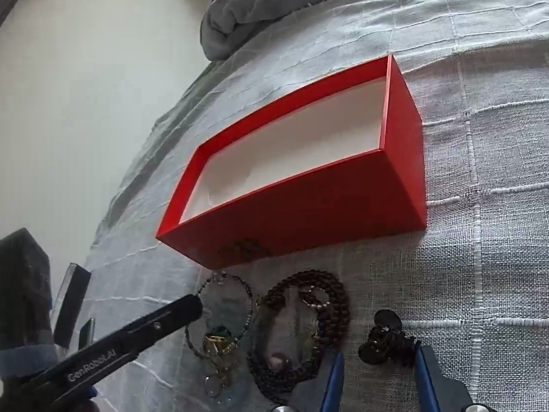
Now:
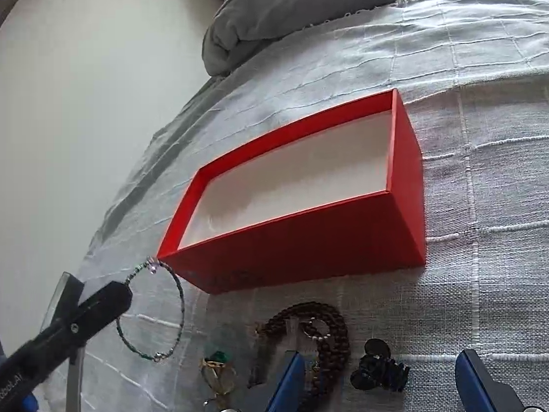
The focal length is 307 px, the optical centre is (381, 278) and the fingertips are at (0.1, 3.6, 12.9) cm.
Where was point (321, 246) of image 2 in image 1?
[318, 210]
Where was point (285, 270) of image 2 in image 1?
[283, 239]
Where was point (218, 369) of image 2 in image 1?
[220, 344]
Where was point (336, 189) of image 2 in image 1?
[331, 153]
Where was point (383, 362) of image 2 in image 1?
[392, 334]
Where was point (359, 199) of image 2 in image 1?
[353, 159]
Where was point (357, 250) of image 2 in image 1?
[355, 213]
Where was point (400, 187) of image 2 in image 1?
[394, 147]
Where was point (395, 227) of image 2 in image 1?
[391, 188]
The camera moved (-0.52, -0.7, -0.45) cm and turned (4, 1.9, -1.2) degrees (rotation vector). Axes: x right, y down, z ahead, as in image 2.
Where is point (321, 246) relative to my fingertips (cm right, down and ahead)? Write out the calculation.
Match in image 1: (318, 210)
Lens distortion: small
Without the rotation = (318, 210) rotated by (-4, -1.9, 1.2) degrees = (309, 230)
Shift in y = 230 − 246 = -16 px
Pixels from centre = 230 − 278 = -48 px
Depth = (focal length × move down − pixels from centre × move ahead) ÷ shift = (307 × (-0.7) − (-48) × (-0.45)) ÷ (-16) = (-214.9 − 21.6) ÷ (-16) = -236.5 ÷ (-16) = 14.8 cm
Right of the camera = (x − centre x) × depth ÷ focal length = (321 − 381) × 14.8 ÷ 307 = -2.9 cm
Down from the camera = (y − centre y) × depth ÷ focal length = (246 − 278) × 14.8 ÷ 307 = -1.5 cm
Offset = (right, down, depth) − fingertips = (-2.9, -1.5, 14.8) − (0.1, 3.6, 12.9) = (-3.0, -5.1, 1.9) cm
Between the fingers? no
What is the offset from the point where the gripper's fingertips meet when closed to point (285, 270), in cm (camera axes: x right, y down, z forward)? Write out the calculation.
Match in image 1: (283, 239)
Lens distortion: small
Without the rotation = (283, 239) rotated by (-4, -1.9, 1.2) degrees = (273, 258)
Shift in x = 273 − 285 = -12 px
Pixels from centre = 273 − 381 = -108 px
Depth = (focal length × move right − pixels from centre × move ahead) ÷ shift = (307 × (-0.52) − (-108) × (-0.45)) ÷ (-12) = (-159.64 − 48.6) ÷ (-12) = -208.24 ÷ (-12) = 17.4 cm
Right of the camera ≈ -5.7 cm
Down from the camera ≈ -0.4 cm
Offset = (right, down, depth) − fingertips = (-5.7, -0.4, 17.4) − (0.1, 3.6, 12.9) = (-5.8, -4.0, 4.5) cm
Between the fingers? no
